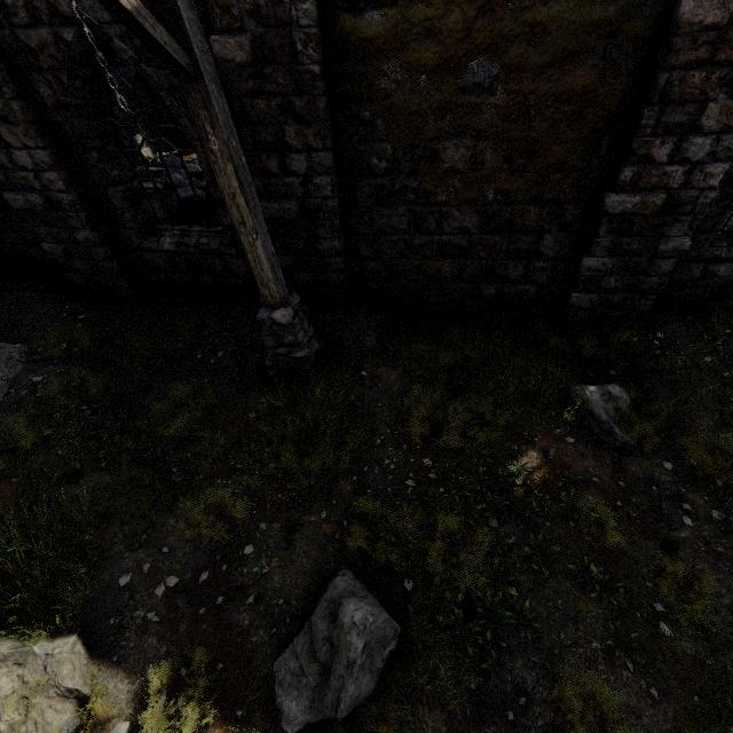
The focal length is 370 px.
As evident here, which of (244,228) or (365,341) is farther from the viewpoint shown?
(365,341)

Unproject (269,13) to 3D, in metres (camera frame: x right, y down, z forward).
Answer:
(-1.15, -4.20, 4.36)

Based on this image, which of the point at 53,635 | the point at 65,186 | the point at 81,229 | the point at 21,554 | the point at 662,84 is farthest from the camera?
the point at 81,229

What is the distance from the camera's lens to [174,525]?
4.39 m

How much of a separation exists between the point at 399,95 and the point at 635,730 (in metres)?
7.41

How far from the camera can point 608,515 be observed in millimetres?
4574

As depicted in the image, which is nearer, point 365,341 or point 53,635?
point 53,635

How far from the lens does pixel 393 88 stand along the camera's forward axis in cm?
496

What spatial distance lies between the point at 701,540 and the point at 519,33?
6454mm

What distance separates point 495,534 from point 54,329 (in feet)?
26.5

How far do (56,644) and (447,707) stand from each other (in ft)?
11.6

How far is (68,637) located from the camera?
329 cm

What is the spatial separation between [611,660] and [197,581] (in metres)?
4.30

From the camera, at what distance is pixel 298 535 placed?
173 inches

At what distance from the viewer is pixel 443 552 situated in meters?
4.28

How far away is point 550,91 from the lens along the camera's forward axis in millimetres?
4715

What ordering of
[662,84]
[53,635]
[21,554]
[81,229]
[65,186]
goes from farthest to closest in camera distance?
[81,229] → [65,186] → [662,84] → [21,554] → [53,635]

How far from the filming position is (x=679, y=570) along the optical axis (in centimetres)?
411

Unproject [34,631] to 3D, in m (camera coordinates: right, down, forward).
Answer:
(-2.92, 2.34, 3.23)

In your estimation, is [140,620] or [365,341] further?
[365,341]

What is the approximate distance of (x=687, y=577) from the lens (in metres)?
4.16

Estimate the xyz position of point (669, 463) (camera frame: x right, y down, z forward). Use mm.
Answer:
(4142, 1323, 5012)

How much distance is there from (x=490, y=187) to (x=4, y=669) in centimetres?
759
